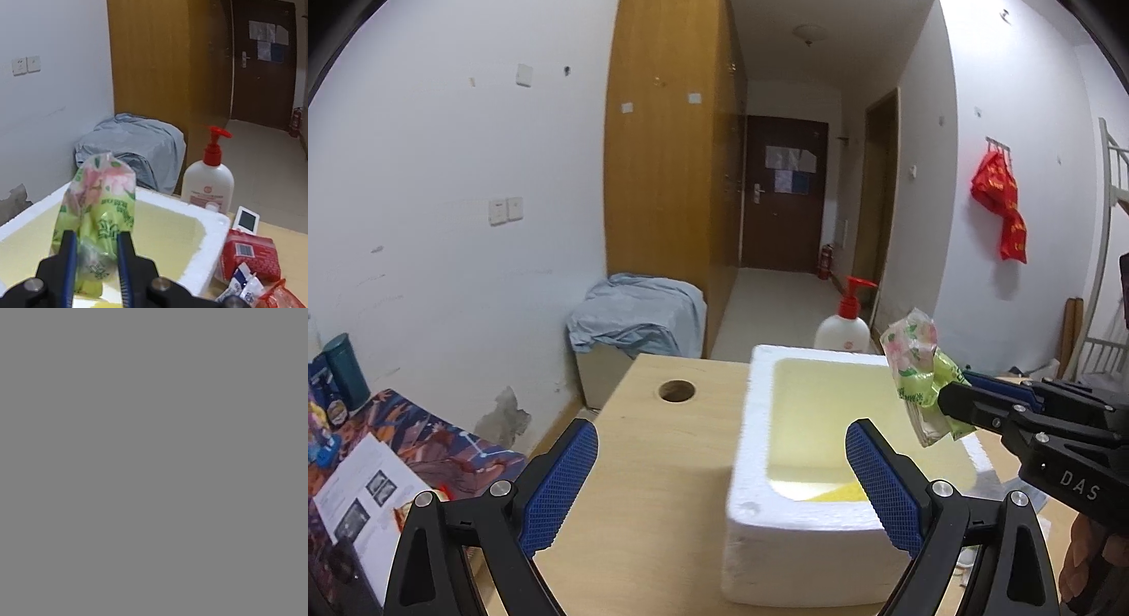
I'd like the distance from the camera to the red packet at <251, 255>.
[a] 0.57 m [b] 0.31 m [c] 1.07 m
[b] 0.31 m
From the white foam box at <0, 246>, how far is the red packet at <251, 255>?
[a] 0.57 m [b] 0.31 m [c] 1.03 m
[b] 0.31 m
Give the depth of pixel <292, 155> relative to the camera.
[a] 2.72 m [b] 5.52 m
[a] 2.72 m
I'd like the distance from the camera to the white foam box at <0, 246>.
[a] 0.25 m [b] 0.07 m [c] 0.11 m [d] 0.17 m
[d] 0.17 m
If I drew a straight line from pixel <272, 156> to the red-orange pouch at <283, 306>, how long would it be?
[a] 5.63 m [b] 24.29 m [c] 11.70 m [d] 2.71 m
[d] 2.71 m
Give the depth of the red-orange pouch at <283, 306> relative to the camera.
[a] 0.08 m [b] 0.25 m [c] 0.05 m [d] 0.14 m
[b] 0.25 m
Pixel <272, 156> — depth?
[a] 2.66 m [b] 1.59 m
[a] 2.66 m
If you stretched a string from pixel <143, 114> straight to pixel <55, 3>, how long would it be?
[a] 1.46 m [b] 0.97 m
[b] 0.97 m
